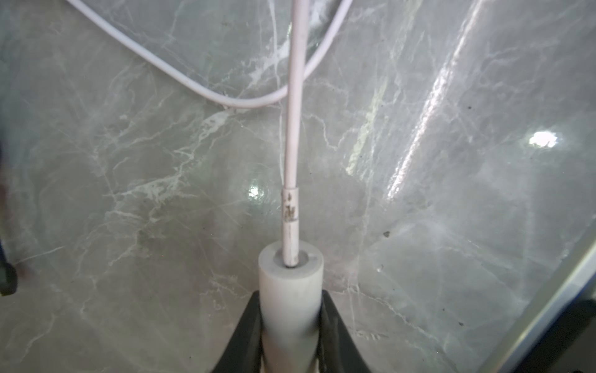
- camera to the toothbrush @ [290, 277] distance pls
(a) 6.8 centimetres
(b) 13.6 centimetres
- (a) 6.8 centimetres
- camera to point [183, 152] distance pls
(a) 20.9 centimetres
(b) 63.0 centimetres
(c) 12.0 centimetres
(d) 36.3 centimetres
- (c) 12.0 centimetres
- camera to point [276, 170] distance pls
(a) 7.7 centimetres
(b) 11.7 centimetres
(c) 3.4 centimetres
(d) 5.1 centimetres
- (b) 11.7 centimetres
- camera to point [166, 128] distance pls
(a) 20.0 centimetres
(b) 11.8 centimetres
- (b) 11.8 centimetres
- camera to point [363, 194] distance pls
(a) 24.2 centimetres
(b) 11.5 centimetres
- (b) 11.5 centimetres
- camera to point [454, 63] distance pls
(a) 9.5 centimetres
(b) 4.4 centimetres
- (a) 9.5 centimetres
